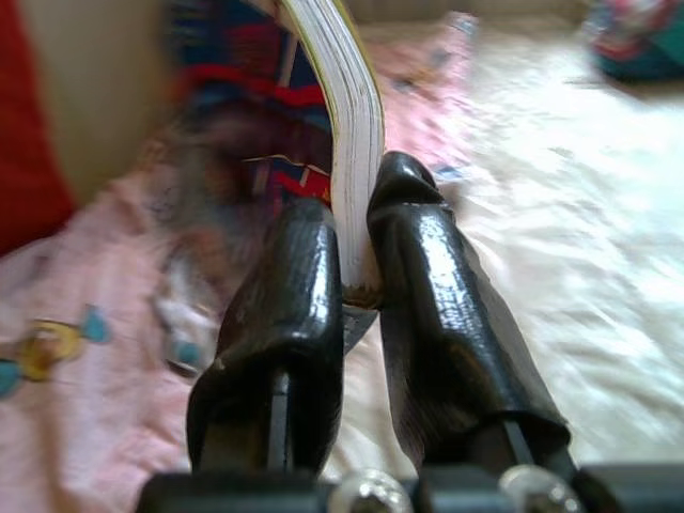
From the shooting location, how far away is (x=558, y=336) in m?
0.486

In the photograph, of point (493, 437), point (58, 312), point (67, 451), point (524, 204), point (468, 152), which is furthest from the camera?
point (468, 152)

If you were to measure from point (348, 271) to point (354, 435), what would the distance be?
39.8 cm

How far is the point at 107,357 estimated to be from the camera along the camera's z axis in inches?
18.27

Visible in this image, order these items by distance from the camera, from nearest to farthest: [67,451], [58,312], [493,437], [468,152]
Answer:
[493,437], [67,451], [58,312], [468,152]

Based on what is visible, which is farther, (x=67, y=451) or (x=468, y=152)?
(x=468, y=152)

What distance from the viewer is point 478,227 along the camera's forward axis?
625 mm

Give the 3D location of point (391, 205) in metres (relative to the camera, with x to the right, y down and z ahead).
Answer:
(0.009, -0.009, 0.075)

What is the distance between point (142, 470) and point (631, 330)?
53.9 centimetres

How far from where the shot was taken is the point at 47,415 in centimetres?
42.6

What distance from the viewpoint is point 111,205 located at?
75.4 centimetres

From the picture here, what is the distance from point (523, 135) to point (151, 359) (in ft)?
2.343

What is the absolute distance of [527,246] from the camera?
589 millimetres

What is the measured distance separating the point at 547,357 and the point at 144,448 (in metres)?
0.433

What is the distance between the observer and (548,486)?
0.052 metres

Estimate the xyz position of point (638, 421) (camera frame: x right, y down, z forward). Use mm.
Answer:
(293, 163, 411)

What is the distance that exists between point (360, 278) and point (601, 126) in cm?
88.2

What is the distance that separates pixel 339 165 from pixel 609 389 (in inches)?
18.91

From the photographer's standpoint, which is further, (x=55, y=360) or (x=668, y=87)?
(x=668, y=87)

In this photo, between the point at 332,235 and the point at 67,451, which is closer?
the point at 332,235

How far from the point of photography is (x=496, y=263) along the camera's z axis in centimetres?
57.3

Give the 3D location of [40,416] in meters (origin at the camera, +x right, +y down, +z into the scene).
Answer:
(-0.299, 0.163, 0.429)

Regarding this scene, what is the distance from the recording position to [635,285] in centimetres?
52.3
